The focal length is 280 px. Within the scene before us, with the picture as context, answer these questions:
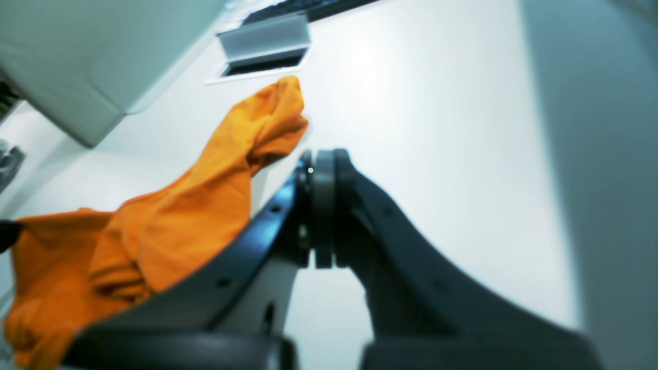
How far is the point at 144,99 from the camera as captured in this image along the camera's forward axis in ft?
1.87

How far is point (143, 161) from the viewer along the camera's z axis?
16.92 inches

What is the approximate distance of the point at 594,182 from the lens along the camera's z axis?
206 millimetres

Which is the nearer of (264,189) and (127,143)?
(264,189)

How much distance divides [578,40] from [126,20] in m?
0.75

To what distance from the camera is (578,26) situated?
30.4 centimetres

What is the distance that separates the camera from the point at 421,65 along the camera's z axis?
13.72 inches

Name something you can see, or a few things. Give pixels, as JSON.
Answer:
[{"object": "t-shirt", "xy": [180, 215]}]

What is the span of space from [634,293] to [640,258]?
0.02 meters

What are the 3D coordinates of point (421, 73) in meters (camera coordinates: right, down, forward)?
(0.111, -0.135, 0.339)

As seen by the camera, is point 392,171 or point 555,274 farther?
point 392,171

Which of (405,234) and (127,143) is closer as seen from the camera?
(405,234)

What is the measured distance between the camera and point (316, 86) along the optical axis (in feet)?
1.29

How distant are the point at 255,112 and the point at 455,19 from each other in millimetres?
300

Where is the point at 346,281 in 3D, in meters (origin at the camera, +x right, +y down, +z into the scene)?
(0.013, 0.077, 0.225)

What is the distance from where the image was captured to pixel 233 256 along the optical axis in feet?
0.22

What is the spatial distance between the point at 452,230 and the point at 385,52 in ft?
0.92

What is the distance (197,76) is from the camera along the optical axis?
0.55 m
